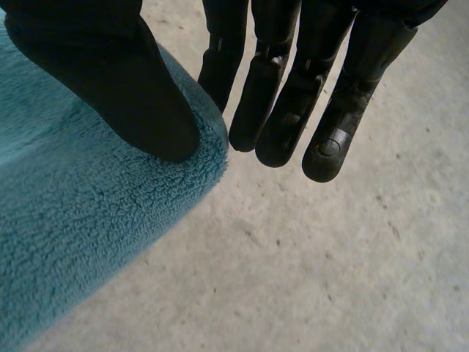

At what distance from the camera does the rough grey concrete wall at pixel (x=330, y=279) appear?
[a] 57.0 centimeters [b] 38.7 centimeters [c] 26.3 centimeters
[a] 57.0 centimeters
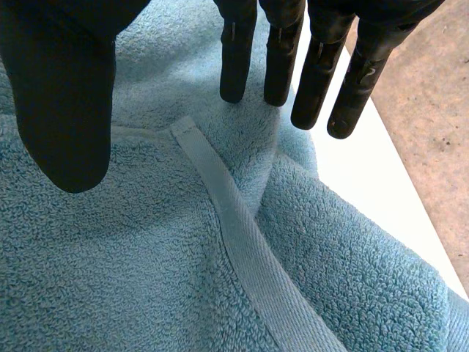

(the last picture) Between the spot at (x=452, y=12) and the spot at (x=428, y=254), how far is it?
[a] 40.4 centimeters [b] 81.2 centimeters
[a] 40.4 centimeters
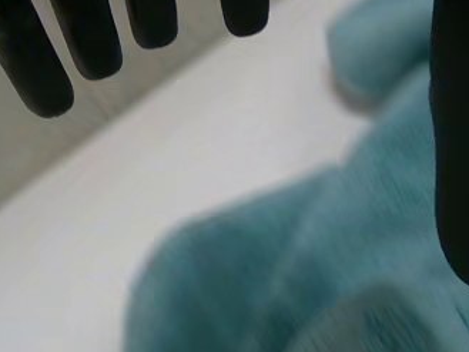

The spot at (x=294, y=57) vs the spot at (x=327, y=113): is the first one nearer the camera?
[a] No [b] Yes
[a] No
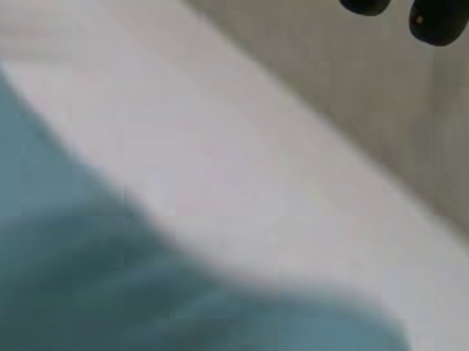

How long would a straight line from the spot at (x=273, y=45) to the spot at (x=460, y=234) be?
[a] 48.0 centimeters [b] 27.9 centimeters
[b] 27.9 centimeters
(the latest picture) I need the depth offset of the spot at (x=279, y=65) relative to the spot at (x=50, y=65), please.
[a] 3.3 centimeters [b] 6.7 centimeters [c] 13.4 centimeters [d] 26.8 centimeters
[d] 26.8 centimeters
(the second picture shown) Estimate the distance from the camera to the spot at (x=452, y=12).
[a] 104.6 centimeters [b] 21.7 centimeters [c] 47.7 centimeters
[c] 47.7 centimeters
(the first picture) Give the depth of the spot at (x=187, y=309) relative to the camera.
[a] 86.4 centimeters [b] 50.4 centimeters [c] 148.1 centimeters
[b] 50.4 centimeters
